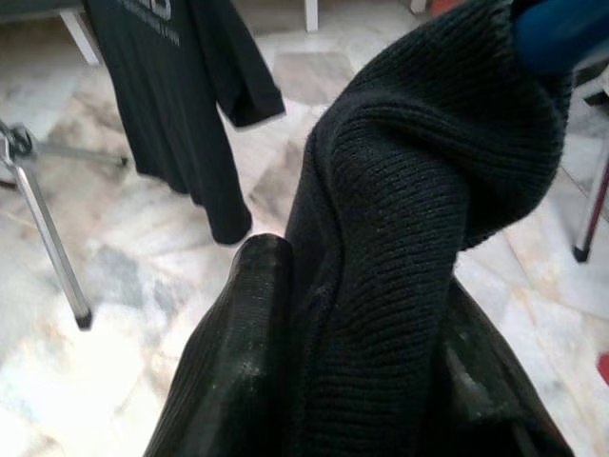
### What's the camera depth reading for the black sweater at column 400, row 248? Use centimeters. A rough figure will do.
Around 6 centimeters

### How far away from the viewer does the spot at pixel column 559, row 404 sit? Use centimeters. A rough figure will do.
Around 71 centimeters

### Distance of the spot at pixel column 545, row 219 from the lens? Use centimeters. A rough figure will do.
Around 90 centimeters

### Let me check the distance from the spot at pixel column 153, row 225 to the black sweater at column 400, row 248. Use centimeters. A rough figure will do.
Around 94 centimeters

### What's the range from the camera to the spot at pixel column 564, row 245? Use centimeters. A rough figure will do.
Around 87 centimeters

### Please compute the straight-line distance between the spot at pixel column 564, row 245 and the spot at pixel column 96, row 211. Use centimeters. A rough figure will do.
Around 110 centimeters

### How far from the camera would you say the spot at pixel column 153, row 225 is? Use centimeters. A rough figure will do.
Around 91 centimeters

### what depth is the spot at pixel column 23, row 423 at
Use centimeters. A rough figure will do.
Around 71 centimeters

